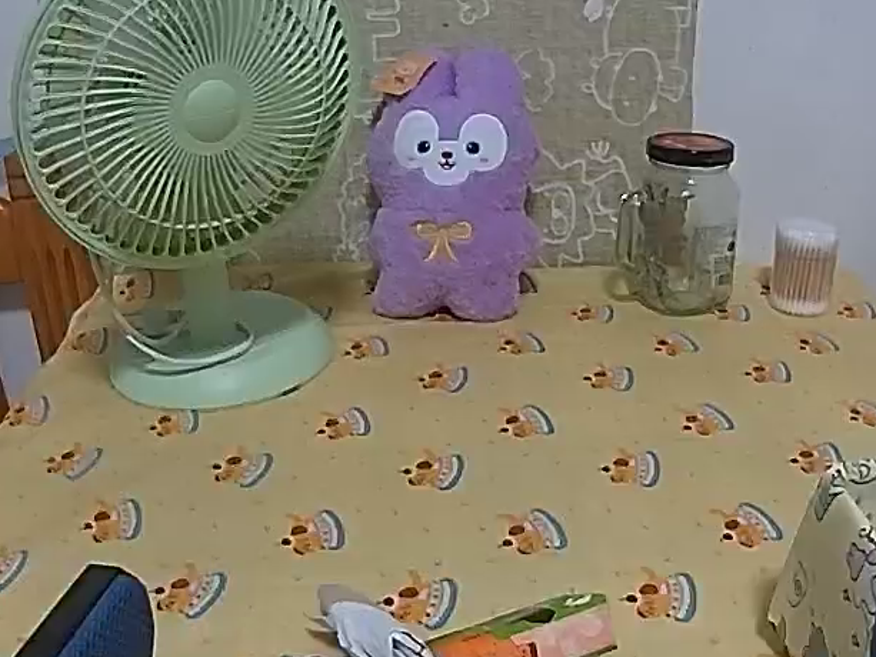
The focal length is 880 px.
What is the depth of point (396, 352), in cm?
65.1
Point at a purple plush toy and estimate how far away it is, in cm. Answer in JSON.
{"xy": [453, 147], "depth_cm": 68.3}
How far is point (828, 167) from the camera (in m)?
0.805
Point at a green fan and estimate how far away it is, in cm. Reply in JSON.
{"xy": [183, 76], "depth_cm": 44.9}
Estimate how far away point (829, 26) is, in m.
0.749
